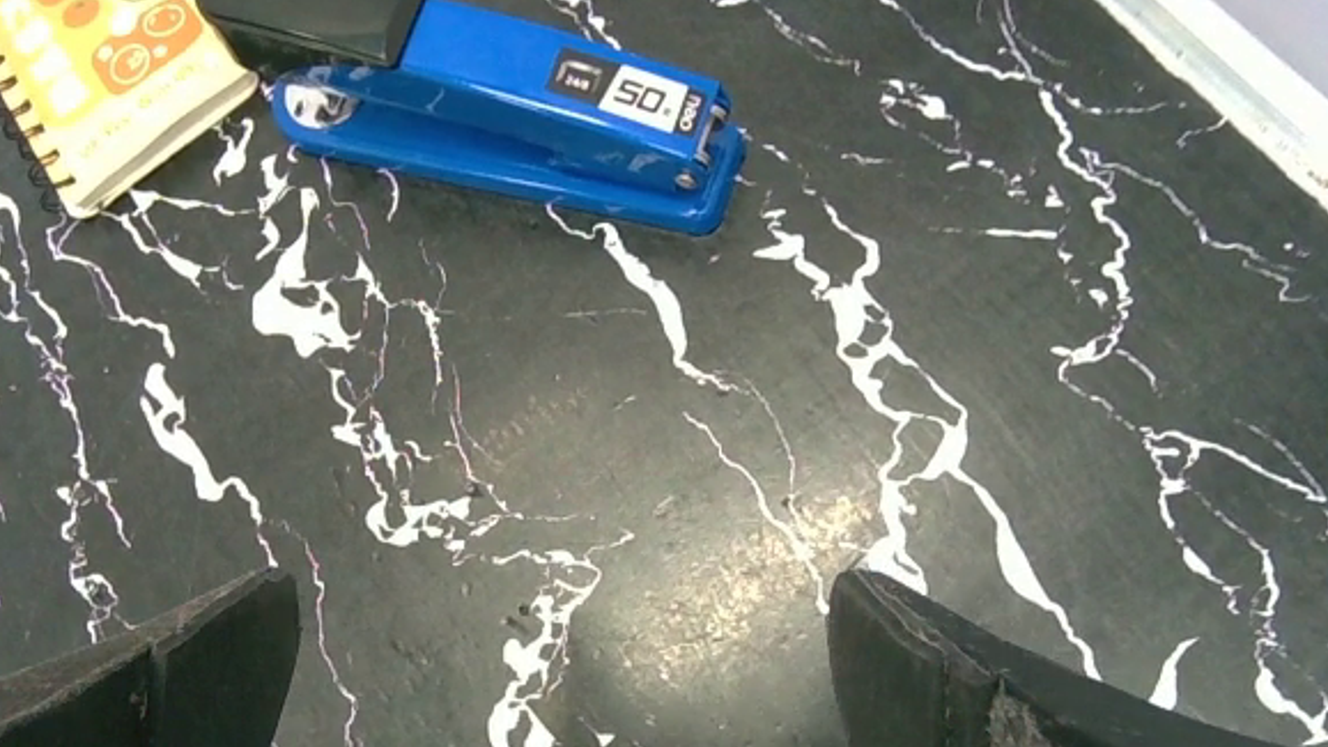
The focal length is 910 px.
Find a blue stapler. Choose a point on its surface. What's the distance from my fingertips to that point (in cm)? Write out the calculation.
Where the fingertips would meet: at (561, 586), depth ≈ 14.9 cm
Blue stapler: at (403, 79), depth ≈ 23.5 cm
Forward = object depth - fingertip depth = 23.5 - 14.9 = 8.6 cm
Right of the fingertips ≈ -4.6 cm
Down from the fingertips ≈ -12.3 cm
Total distance = √(forward² + right² + down²) = √(8.6² + (-4.6)² + (-12.3)²) = 15.7 cm
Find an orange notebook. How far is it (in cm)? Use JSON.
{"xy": [90, 49], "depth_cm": 30.4}
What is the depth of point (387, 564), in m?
0.26
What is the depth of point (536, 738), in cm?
23.6
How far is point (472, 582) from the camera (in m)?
0.25
